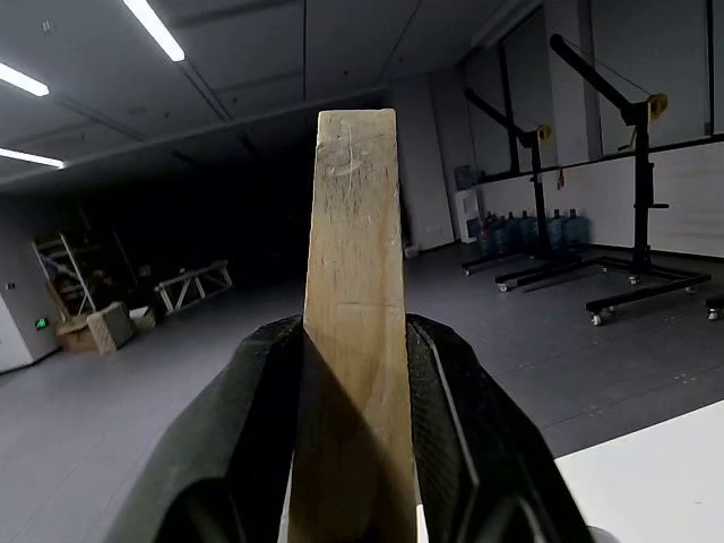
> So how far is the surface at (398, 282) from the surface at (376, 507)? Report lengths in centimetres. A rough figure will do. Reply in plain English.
6 centimeters
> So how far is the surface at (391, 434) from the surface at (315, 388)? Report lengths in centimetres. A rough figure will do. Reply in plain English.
2 centimeters
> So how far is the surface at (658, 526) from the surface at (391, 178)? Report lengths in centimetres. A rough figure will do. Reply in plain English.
53 centimeters
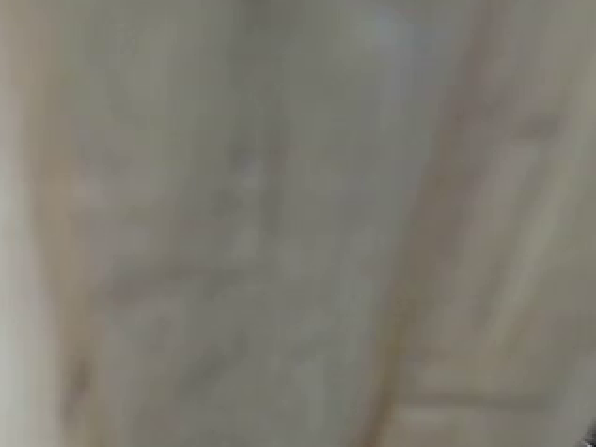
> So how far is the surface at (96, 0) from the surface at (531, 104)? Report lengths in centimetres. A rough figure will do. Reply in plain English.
3 centimeters
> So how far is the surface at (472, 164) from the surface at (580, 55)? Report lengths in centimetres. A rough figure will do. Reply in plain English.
1 centimeter
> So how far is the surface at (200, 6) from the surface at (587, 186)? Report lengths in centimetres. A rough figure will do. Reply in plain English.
3 centimeters
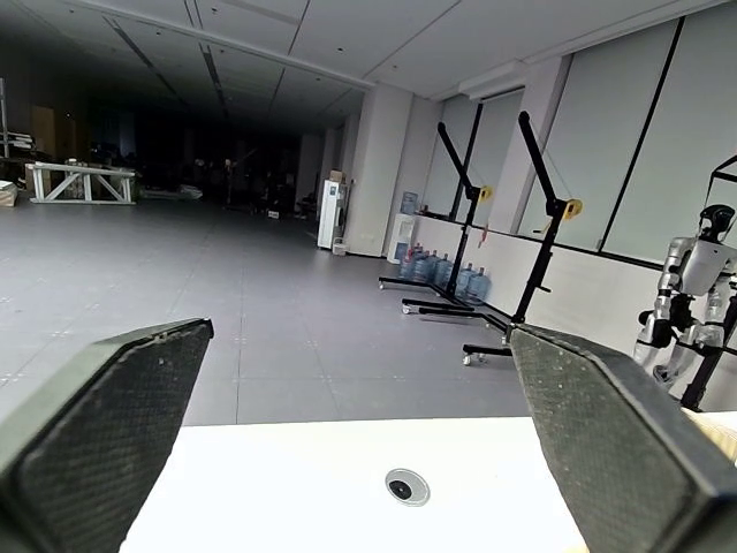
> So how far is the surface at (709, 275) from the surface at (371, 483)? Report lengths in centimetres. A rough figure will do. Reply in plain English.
190 centimeters
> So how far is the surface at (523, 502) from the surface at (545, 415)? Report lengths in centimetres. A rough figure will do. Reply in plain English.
47 centimeters
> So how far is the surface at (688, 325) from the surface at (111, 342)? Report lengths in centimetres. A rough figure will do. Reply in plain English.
217 centimeters
